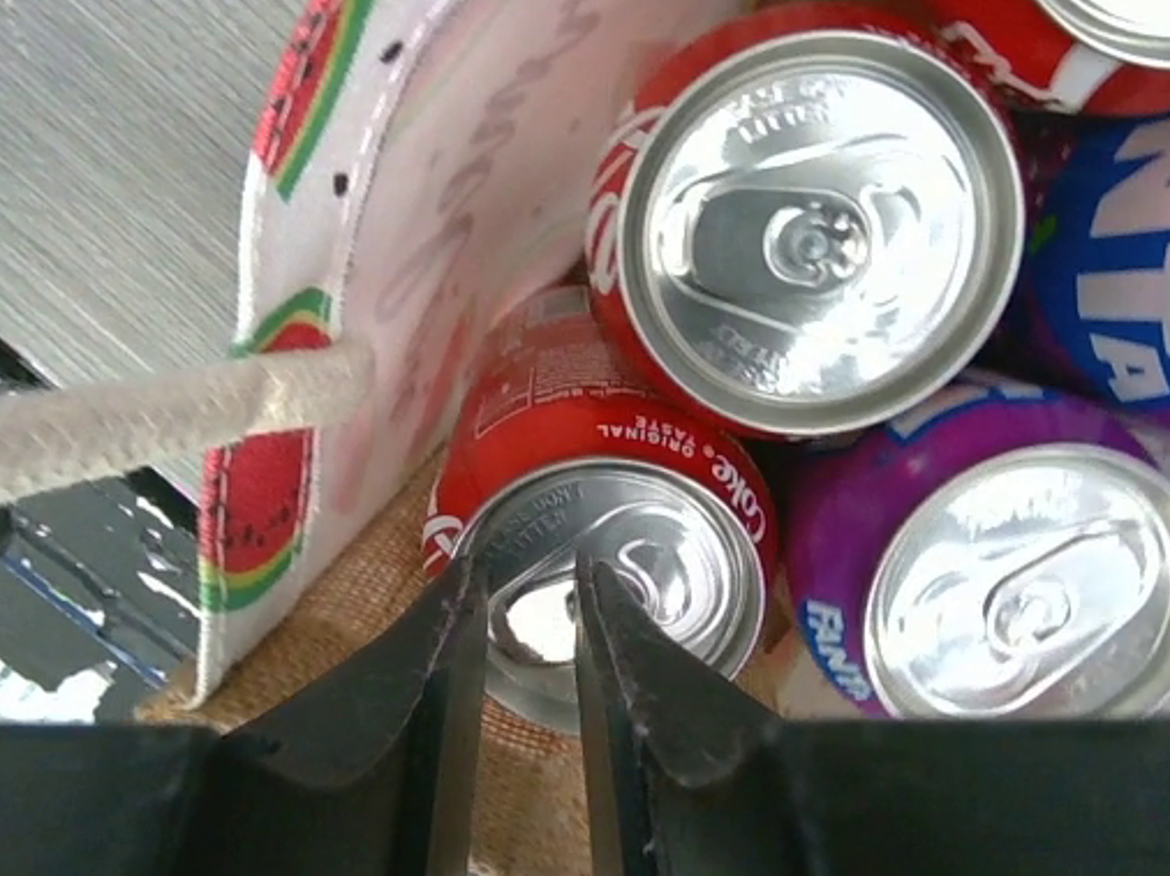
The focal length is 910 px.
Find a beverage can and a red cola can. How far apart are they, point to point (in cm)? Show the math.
Beverage can: pixel (808, 218), depth ≈ 12.2 cm
Red cola can: pixel (569, 461), depth ≈ 13.9 cm
Difference across the image ≈ 4.5 cm
Depth difference = 13.9 - 12.2 = 1.7 cm
Distance = √(difference across the image² + depth difference²) = √(4.5² + 1.7²) = 4.8 cm
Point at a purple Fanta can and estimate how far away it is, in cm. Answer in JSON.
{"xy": [997, 558], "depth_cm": 13.6}
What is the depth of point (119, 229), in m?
0.27
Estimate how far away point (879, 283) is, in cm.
12.4
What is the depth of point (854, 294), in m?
0.12
